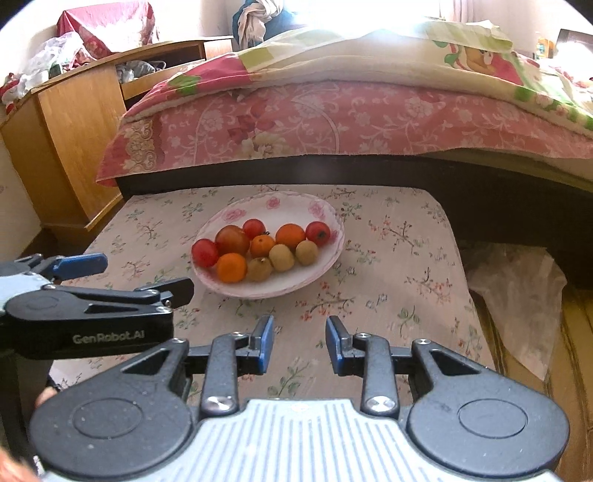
Prompt: Find a pink floral quilt. Give the pixel, then the depth in inches.
Response: column 333, row 118, 14.7 in

Prompt: Any crumpled white plastic bag in view? True or false?
Response: True.

Prompt: Where in the image do you see a floral cloth, and how far from the camera (in inches)?
Response: column 389, row 259, 12.1 in

